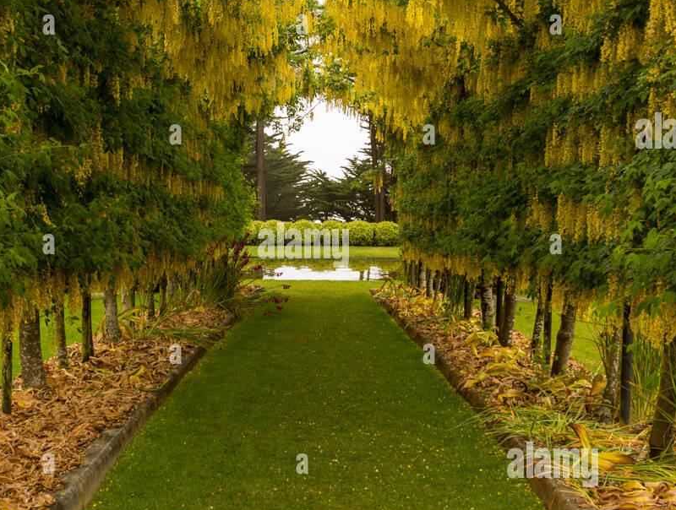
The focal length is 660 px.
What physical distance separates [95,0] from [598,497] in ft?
18.2

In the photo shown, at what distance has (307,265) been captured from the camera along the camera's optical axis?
1199 inches

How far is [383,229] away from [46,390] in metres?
27.9

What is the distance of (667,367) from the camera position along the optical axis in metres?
4.84

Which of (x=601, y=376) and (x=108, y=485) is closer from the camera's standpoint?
(x=108, y=485)

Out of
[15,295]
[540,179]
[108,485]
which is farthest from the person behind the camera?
[540,179]

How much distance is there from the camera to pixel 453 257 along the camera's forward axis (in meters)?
9.78

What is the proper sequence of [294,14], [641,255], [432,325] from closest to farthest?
[641,255] → [294,14] → [432,325]

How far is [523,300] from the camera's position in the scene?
1853 centimetres

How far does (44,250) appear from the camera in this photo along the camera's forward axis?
14.5ft

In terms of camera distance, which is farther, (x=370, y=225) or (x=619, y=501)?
(x=370, y=225)

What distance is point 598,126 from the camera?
5234 millimetres

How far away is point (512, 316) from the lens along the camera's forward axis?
901cm

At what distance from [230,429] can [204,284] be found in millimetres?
6752

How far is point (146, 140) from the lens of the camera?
6.50 m

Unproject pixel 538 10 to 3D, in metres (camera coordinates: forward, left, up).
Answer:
(6.93, -2.03, 2.48)

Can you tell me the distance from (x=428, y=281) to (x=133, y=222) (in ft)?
37.0

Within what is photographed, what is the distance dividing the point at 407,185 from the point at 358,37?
4.10 metres

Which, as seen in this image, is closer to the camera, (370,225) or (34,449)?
(34,449)

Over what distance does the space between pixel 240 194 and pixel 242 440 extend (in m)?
9.23

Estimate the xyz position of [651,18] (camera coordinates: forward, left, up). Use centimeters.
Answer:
(425, -193, 145)

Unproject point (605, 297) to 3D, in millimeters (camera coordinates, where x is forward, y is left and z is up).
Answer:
(4754, -1885, -307)

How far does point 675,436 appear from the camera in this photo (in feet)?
16.2
